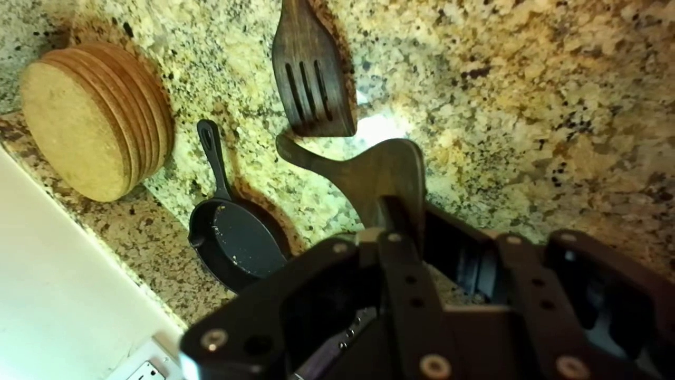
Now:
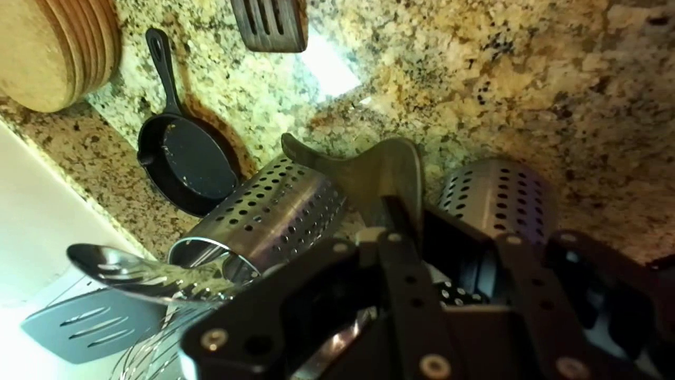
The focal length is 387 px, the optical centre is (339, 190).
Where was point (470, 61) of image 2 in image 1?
[541, 142]
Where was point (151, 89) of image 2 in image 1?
[201, 173]
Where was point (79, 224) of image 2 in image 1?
[133, 312]
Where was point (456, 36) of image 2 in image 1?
[523, 117]
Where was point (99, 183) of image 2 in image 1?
[152, 267]
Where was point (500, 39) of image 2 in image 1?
[576, 118]
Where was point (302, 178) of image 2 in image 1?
hidden
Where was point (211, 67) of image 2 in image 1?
[259, 152]
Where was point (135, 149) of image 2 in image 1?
[186, 228]
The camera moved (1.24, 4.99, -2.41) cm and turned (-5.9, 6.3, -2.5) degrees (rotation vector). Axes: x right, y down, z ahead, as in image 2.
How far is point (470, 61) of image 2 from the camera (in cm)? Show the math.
In image 1: (541, 142)
Lens distortion: small
With the camera's turn undone = (541, 142) rotated by (5.9, -6.3, 2.5) degrees = (495, 112)
Disparity in y = 112 - 61 = 51 px
Pixels from centre = 112 - 190 = -78 px
Depth = (focal length * move down - pixels from centre * move ahead) / disparity = (387 * 4.99 - (-78) * (-2.41)) / 51 = (1931.13 - 187.98) / 51 = 1743.15 / 51 = 34.2 cm
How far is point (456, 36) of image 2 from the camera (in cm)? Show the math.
In image 1: (523, 117)
Lens distortion: small
With the camera's turn undone = (523, 117) rotated by (5.9, -6.3, 2.5) degrees = (481, 86)
Disparity in y = 86 - 36 = 50 px
Pixels from centre = 86 - 190 = -104 px
Depth = (focal length * move down - pixels from centre * move ahead) / disparity = (387 * 4.99 - (-104) * (-2.41)) / 50 = (1931.13 - 250.64) / 50 = 1680.49 / 50 = 33.6 cm
